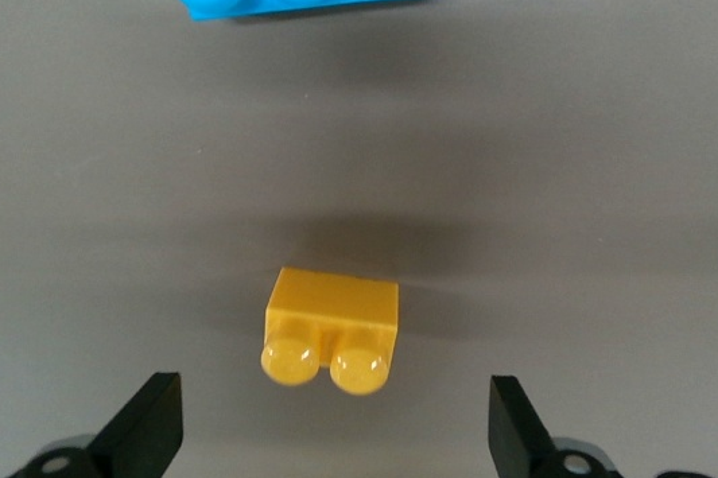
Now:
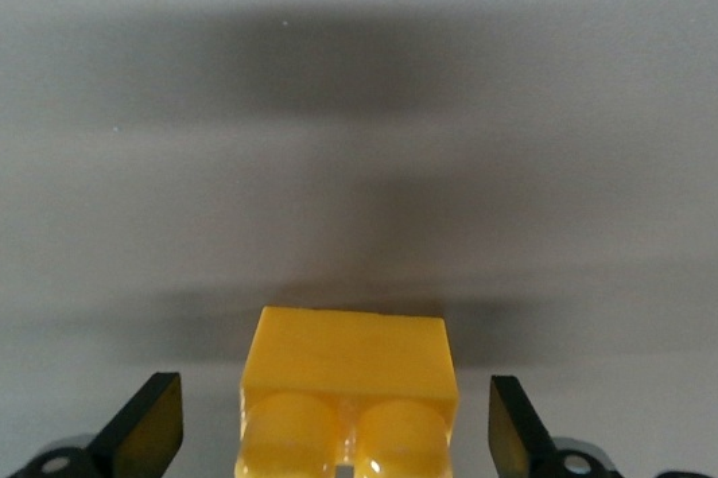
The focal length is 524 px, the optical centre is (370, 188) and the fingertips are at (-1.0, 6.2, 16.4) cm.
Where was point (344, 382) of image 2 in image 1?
[329, 315]
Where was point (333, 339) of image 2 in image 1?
[325, 290]
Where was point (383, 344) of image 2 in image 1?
[356, 296]
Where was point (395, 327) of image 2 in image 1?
[365, 287]
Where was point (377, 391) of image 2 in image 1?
[348, 322]
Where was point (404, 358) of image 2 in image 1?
[368, 305]
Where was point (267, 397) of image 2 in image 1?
[281, 319]
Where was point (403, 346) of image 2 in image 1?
[368, 298]
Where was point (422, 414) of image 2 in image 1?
[374, 338]
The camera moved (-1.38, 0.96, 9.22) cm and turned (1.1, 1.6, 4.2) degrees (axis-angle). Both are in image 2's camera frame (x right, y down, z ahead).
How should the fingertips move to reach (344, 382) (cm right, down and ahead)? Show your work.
In image 1: (329, 315)
Lens distortion: small
Corrected for the turn = (329, 315) rotated by (-1.1, -1.6, -4.2) degrees = (324, 329)
Disparity in y = 329 − 382 = -53 px
Pixels from centre = 329 − 188 = 141 px
Depth = (focal length × move down − pixels from centre × move ahead) ÷ disparity = (524 × 0.96 − 141 × 9.22) ÷ (-53) = (503.04 − 1300.02) ÷ (-53) = -796.98 ÷ (-53) = 15.0 cm
Right of the camera = (x − centre x) × depth ÷ focal length = (344 − 370) × 15.0 ÷ 524 = -0.7 cm
Down from the camera = (y − centre y) × depth ÷ focal length = (382 − 188) × 15.0 ÷ 524 = 5.6 cm
From the fingertips = (right, down, depth) − fingertips = (-0.7, 5.6, 15.0) − (-1.0, 6.2, 16.4) = (0.3, -0.6, -1.4) cm
Between the fingers? yes
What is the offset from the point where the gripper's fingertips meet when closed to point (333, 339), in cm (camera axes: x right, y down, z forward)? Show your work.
In image 1: (325, 290)
Lens distortion: small
Corrected for the turn = (325, 290) rotated by (-1.1, -1.6, -4.2) degrees = (318, 304)
Disparity in y = 304 − 339 = -35 px
Pixels from centre = 304 − 188 = 116 px
Depth = (focal length × move down − pixels from centre × move ahead) ÷ disparity = (524 × 0.96 − 116 × 9.22) ÷ (-35) = (503.04 − 1069.52) ÷ (-35) = -566.48 ÷ (-35) = 16.2 cm
Right of the camera = (x − centre x) × depth ÷ focal length = (333 − 370) × 16.2 ÷ 524 = -1.1 cm
Down from the camera = (y − centre y) × depth ÷ focal length = (339 − 188) × 16.2 ÷ 524 = 4.7 cm
From the fingertips = (right, down, depth) − fingertips = (-1.1, 4.7, 16.2) − (-1.0, 6.2, 16.4) = (-0.1, -1.5, -0.2) cm
Between the fingers? maybe
